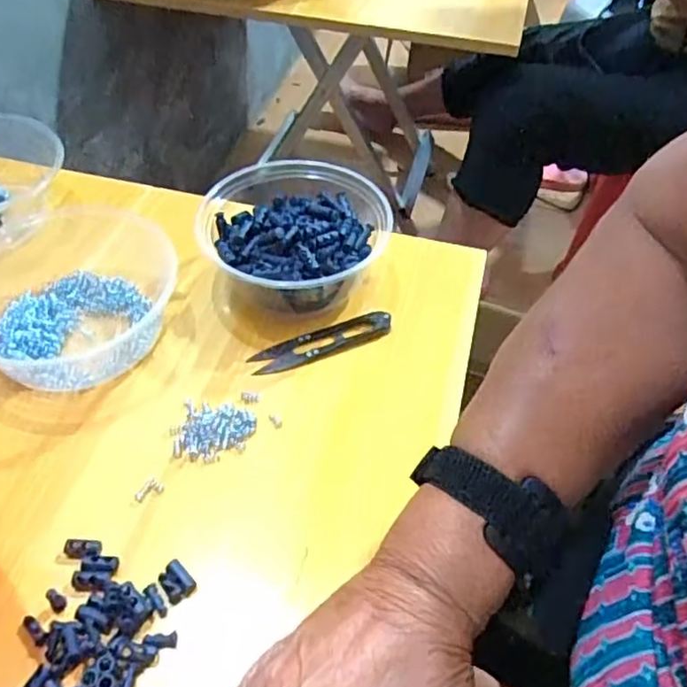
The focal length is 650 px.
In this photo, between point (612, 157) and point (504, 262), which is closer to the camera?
point (612, 157)

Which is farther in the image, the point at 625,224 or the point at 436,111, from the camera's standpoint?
the point at 436,111

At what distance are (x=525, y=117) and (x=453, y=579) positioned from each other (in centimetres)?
75.7

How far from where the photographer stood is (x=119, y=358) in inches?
16.88

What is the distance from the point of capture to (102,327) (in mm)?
452

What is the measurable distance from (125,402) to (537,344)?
10.23 inches

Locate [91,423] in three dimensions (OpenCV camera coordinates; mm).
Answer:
(-158, 49, 407)

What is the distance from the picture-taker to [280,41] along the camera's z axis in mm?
1519

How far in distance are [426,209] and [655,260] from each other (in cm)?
109.7

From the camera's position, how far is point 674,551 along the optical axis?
23.9 cm

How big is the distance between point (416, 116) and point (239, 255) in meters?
1.120

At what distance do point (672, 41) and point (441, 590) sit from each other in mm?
826

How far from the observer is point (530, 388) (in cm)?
29.3

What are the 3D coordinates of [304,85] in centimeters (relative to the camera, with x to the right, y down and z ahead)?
(-10.3, -67.4, 164.1)

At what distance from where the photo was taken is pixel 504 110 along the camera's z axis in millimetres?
874

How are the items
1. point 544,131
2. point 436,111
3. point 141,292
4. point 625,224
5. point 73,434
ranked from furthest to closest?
point 436,111 > point 544,131 > point 141,292 > point 73,434 > point 625,224

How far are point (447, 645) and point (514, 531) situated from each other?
5.4cm

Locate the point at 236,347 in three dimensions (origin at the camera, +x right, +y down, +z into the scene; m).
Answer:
(-0.074, 0.002, 0.447)

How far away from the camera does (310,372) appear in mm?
442

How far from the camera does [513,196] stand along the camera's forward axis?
3.033 feet

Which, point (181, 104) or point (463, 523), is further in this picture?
point (181, 104)

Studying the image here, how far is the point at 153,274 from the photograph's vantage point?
0.473 meters

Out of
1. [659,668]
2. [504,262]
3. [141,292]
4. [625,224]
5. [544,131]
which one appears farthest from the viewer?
[504,262]
